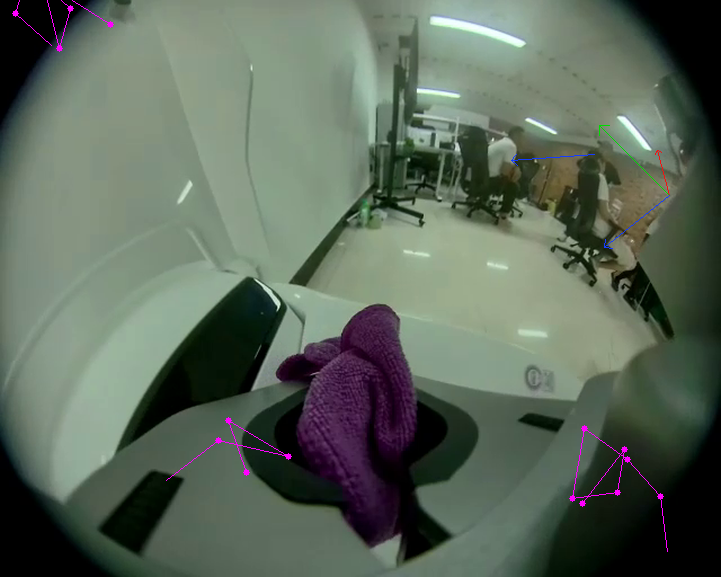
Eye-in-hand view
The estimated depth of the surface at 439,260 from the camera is 43.0 inches.
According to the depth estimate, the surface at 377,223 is 56.3 inches from the camera.
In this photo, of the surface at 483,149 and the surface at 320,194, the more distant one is the surface at 483,149.
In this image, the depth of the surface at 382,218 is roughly 60.1 inches.
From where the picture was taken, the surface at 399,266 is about 41.1 inches away.
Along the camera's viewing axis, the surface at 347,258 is 43.6 inches out.
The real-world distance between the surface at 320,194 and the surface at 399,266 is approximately 25.3 inches.
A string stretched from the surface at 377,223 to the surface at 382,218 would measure 5.8 inches.
